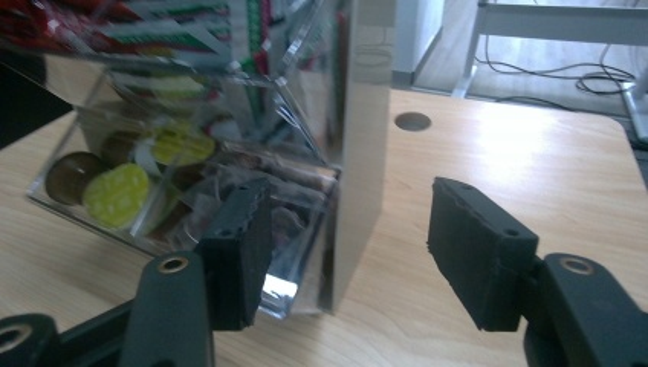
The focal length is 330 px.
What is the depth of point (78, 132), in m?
0.304
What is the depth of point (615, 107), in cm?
153.2
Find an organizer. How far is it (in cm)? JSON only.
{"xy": [199, 120], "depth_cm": 22.7}
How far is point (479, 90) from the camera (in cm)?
174.4
